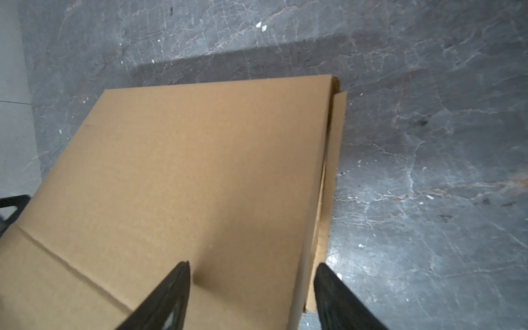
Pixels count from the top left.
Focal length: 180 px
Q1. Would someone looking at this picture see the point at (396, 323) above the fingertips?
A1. No

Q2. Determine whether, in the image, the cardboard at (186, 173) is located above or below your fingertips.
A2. Above

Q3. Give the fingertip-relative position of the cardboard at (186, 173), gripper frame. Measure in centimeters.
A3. Left by 4.6 cm, up by 2.5 cm and forward by 5.3 cm

